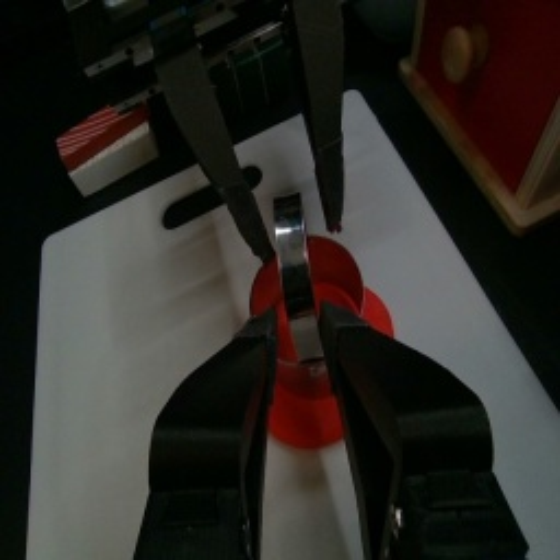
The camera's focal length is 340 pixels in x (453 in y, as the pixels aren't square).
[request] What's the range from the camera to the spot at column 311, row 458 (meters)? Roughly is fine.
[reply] 0.19 m.
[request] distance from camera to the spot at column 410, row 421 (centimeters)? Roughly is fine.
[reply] 7 cm.
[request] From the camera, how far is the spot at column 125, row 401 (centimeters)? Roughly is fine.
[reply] 22 cm.
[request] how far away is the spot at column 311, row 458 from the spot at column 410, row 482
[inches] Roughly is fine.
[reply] 5 in.
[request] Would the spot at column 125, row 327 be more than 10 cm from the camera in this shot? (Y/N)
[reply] Y.
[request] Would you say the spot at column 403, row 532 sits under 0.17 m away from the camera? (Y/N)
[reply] Y.
